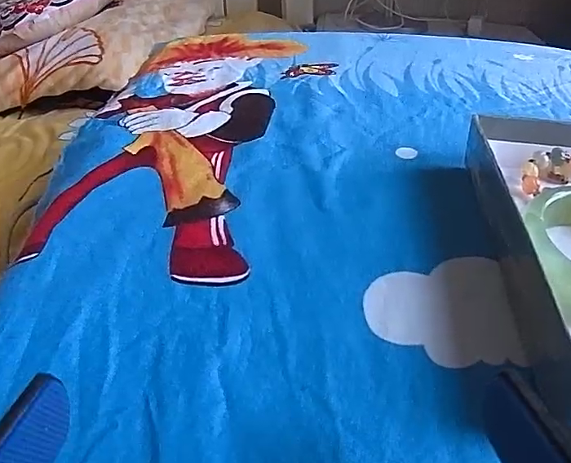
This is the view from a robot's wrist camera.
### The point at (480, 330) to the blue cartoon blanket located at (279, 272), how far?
8cm

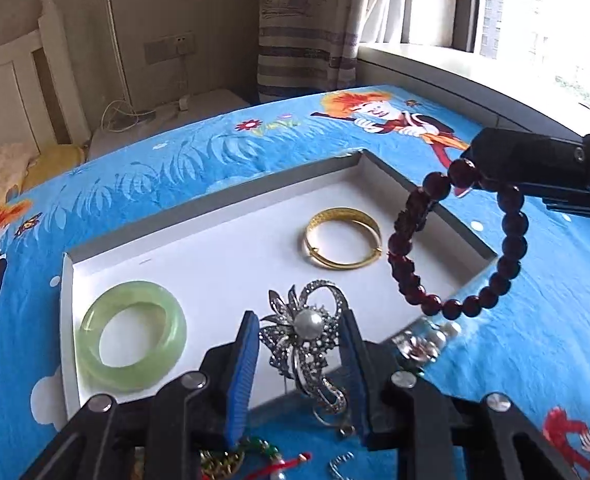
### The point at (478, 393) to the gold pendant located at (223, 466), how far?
15cm

